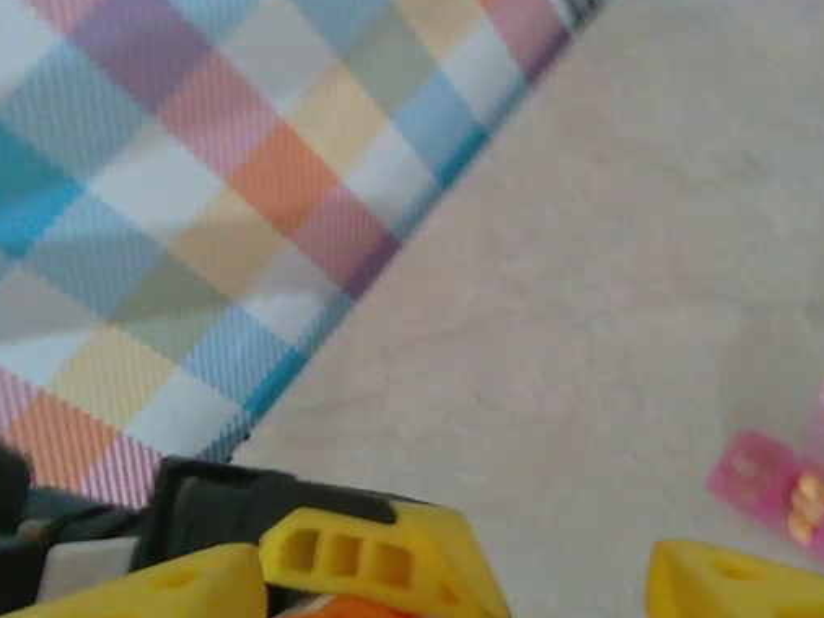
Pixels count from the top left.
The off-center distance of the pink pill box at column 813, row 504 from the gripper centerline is 17.1 centimeters to the right.
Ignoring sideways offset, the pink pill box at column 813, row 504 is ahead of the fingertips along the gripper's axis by 16.6 centimeters.
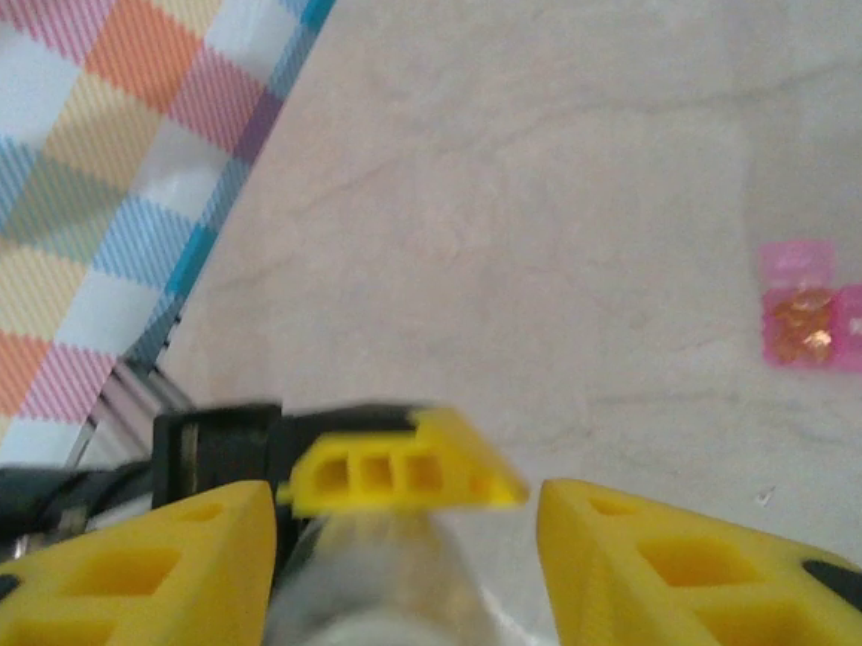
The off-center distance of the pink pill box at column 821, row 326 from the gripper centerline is 19.2 centimeters to the right.
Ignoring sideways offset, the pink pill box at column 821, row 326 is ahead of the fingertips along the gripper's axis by 16.6 centimeters.
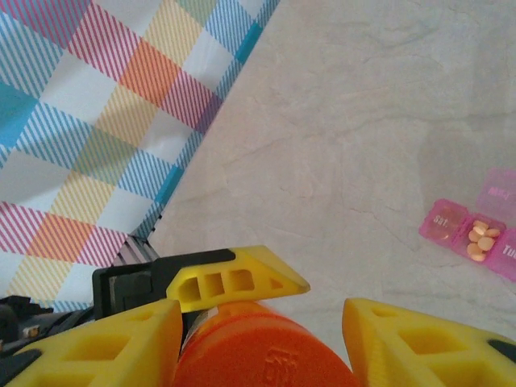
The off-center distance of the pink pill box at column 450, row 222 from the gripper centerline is 17.1 centimeters to the right.
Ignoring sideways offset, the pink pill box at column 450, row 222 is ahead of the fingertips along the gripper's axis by 17.1 centimeters.
